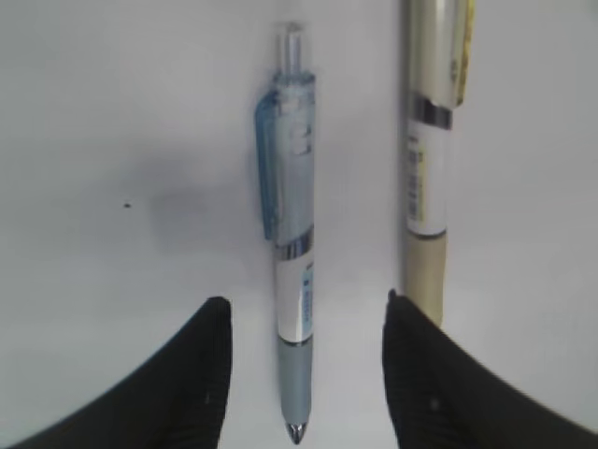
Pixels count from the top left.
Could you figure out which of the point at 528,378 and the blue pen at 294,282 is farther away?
The point at 528,378.

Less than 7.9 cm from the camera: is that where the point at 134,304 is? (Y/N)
N.

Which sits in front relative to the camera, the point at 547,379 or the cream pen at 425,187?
The cream pen at 425,187.

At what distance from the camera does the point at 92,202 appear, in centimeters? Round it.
13 cm.

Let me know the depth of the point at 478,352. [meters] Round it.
0.17 m.

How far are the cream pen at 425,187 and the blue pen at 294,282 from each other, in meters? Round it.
0.05 m.

